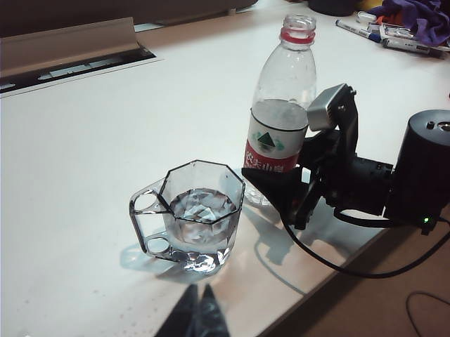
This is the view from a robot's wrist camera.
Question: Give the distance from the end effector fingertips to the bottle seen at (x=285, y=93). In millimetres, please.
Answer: 251 millimetres

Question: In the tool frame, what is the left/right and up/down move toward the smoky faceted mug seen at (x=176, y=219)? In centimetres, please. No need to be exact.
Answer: left: 4 centimetres, down: 9 centimetres

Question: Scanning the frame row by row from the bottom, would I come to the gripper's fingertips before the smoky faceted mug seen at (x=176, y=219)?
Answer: yes

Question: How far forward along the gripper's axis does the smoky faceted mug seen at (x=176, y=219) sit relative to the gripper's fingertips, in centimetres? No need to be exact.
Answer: 15 centimetres

